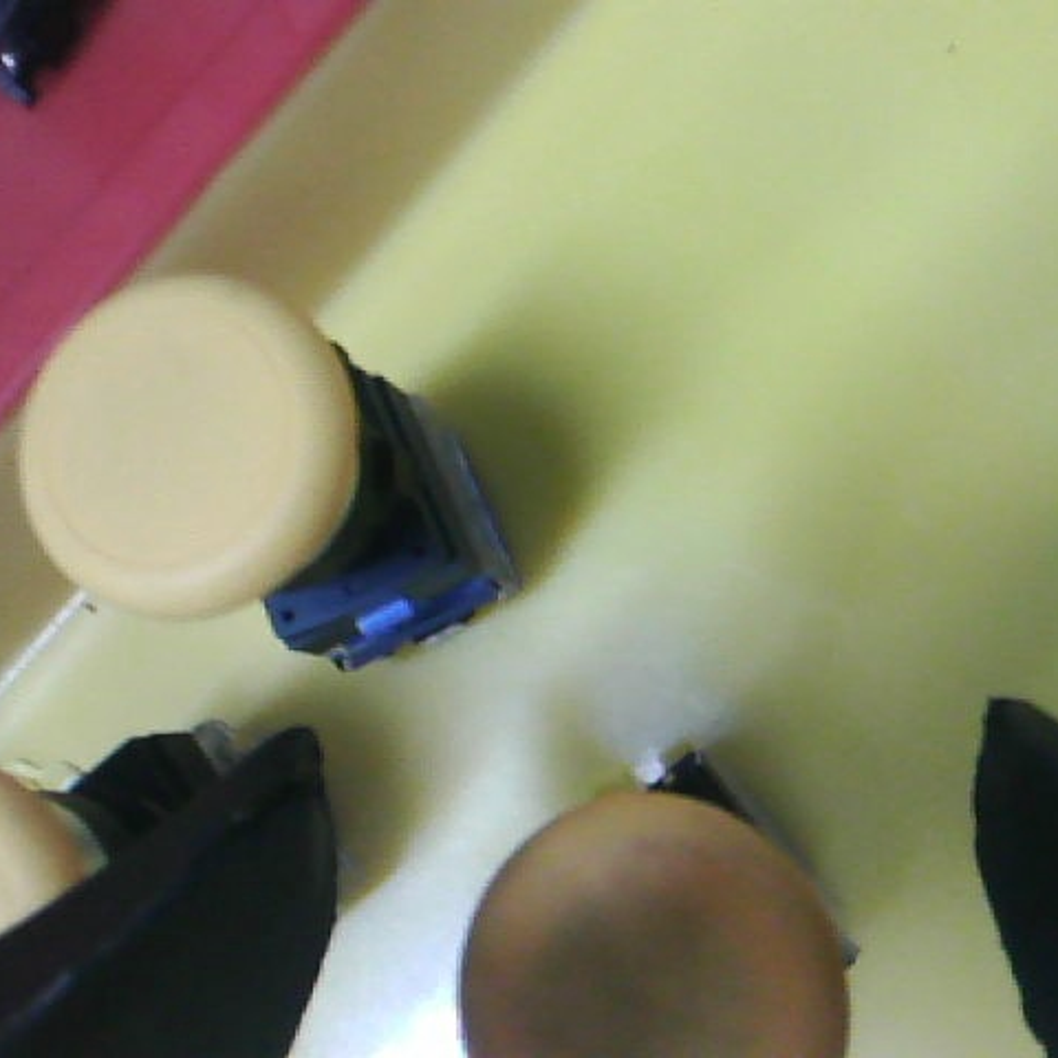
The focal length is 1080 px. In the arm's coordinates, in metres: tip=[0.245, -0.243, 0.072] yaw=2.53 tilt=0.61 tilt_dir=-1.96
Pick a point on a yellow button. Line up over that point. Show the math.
Yellow button: pixel (190, 439)
Where the gripper would land: (671, 801)
Error right in the image ≈ -0.050 m
Error up in the image ≈ 0.040 m
Image right, in the arm's axes = (cos(yaw), sin(yaw)) = (cos(2.53), sin(2.53)) = (-0.819, 0.574)
Image up, in the arm's axes = (-sin(yaw), cos(yaw)) = (-0.574, -0.819)
Move = error right * image right + error up * image up = -0.050 * (-0.819, 0.574) + 0.040 * (-0.574, -0.819) = (0.018, -0.061) m
Goal = tip + move = (0.245, -0.243) + (0.018, -0.061) = (0.263, -0.304) m
Length of the move = sqrt(0.018^2 + (-0.061)^2) = 0.064 m
Lined up to begin with (within 0.02 m)? 0.064 >= 0.02, so no
